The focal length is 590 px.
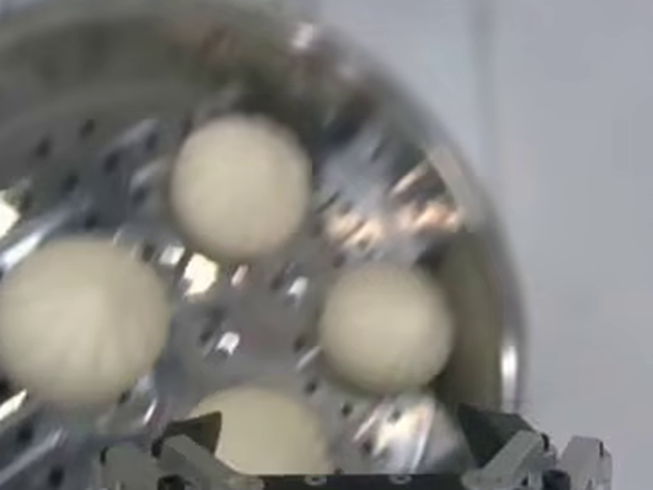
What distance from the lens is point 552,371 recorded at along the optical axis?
0.513 metres

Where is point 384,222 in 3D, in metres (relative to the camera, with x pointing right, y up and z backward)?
(0.034, 0.013, -0.352)

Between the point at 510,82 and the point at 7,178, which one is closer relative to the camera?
the point at 7,178

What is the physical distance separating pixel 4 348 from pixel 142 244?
89 millimetres

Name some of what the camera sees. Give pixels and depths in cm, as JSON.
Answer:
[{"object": "buns", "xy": [80, 320], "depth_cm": 23.0}]

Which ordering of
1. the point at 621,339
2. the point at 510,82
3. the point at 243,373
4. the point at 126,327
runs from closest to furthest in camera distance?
the point at 126,327 < the point at 243,373 < the point at 621,339 < the point at 510,82

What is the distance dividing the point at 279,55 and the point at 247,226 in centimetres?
9.2

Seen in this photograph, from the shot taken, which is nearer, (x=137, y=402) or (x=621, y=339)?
(x=137, y=402)

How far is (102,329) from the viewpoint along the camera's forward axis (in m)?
0.233

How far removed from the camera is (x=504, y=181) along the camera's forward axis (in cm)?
62.2

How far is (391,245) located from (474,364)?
8.5 cm

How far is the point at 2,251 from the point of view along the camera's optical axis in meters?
0.270

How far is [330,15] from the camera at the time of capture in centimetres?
61.8

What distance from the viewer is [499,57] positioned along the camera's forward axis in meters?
0.673

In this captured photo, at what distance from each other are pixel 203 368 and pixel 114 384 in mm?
57

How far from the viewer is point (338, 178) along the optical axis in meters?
0.357

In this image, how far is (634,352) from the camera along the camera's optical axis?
1.474 feet

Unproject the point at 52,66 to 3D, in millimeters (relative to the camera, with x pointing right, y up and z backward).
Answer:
(-127, 82, -274)
